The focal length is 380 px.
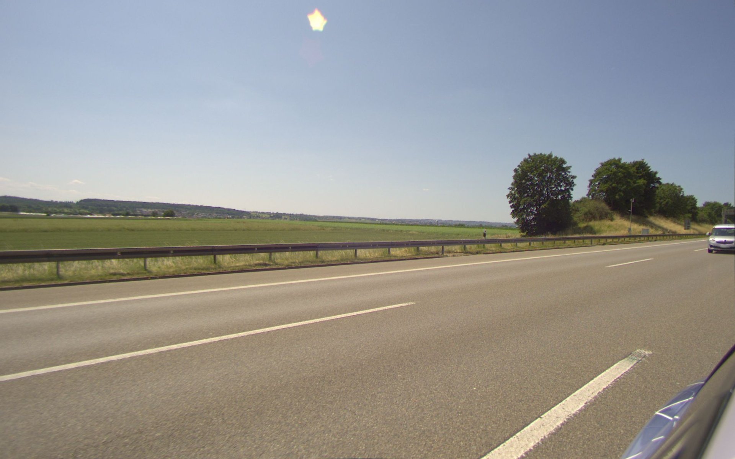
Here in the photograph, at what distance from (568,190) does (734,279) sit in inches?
1958

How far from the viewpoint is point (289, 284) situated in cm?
953

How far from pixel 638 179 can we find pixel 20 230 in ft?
310

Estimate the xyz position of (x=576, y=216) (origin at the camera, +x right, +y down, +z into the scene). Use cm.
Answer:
(3513, -135, 6232)

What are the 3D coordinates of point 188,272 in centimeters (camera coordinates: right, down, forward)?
(-511, 135, 1114)

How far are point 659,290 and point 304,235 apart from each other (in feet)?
167

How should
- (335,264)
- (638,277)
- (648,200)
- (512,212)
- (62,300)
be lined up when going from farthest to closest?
1. (648,200)
2. (512,212)
3. (335,264)
4. (638,277)
5. (62,300)

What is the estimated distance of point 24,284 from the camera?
8805 mm

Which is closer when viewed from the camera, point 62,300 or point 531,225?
point 62,300

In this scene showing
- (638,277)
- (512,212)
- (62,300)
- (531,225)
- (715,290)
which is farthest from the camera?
(512,212)

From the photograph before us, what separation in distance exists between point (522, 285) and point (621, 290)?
2.21 metres

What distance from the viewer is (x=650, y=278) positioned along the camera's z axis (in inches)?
443

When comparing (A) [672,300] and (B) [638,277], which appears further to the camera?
(B) [638,277]

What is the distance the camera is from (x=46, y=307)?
6823 mm

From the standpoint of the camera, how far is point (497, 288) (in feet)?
29.8

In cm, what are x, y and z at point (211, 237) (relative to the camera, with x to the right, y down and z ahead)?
(-1907, 151, 4794)

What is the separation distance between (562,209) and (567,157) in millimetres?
7736

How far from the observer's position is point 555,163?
2392 inches

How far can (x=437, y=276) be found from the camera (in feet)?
36.8

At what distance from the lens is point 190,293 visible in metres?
8.24

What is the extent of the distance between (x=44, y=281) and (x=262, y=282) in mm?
5053

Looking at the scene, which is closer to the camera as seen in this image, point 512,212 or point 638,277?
point 638,277

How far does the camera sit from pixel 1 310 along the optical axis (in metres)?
6.57
